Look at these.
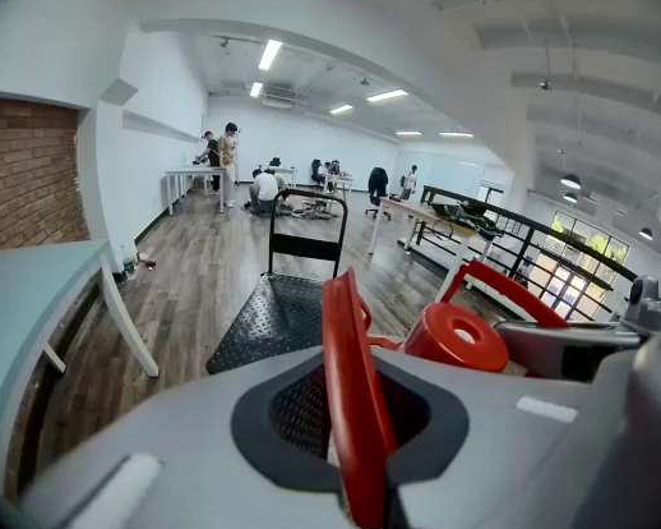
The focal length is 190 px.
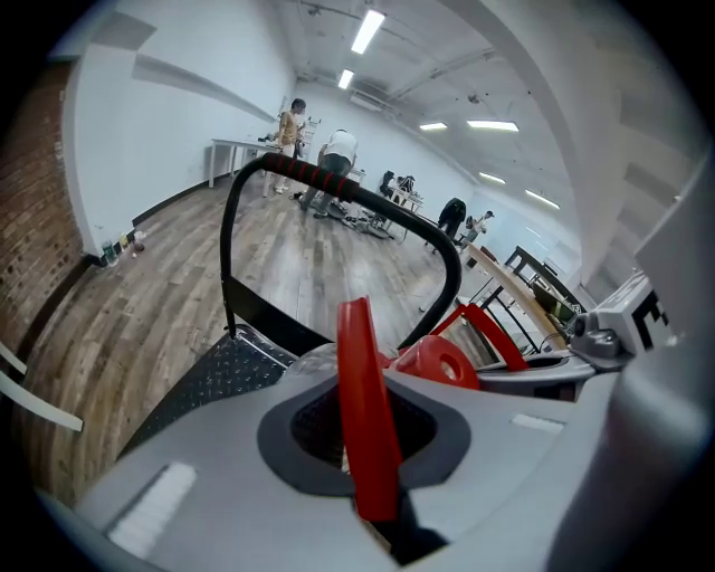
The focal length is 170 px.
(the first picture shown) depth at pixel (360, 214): 4.39 m.
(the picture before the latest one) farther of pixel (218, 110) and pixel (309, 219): Pixel (218, 110).
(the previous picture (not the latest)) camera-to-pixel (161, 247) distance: 1.81 m.
